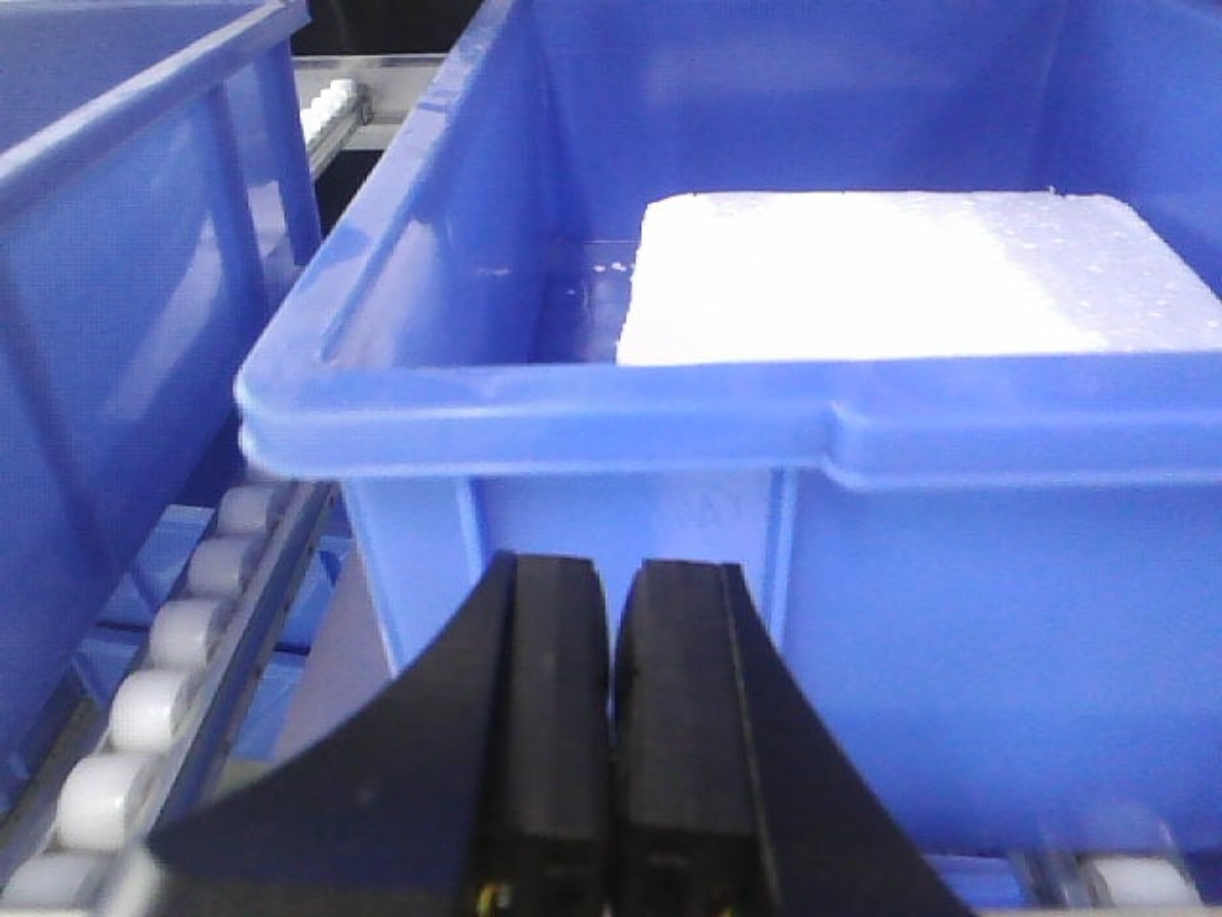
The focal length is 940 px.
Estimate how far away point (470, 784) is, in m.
0.07
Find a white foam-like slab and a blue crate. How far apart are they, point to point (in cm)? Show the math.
White foam-like slab: pixel (917, 277), depth: about 42.0 cm
Blue crate: pixel (764, 423), depth: about 17.5 cm
Gap across the image: about 12.9 cm
Depth gap = 42.0 - 17.5 = 24.5 cm
Total distance = sqrt(gap across the image^2 + depth gap^2) = sqrt(12.9^2 + 24.5^2) = 27.7 cm
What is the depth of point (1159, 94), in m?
0.46
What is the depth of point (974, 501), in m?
0.19
